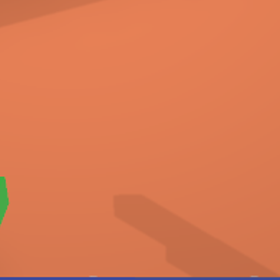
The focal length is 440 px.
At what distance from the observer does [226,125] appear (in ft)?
0.655

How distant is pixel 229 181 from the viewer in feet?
0.704

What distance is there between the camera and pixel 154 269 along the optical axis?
241 mm

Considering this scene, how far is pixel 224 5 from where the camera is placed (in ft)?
0.569

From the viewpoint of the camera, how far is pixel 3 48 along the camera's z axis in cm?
17.9

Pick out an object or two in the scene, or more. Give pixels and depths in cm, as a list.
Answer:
- tray (187, 75): 18.7 cm

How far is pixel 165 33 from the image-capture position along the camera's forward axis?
178mm

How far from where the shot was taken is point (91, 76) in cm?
18.6
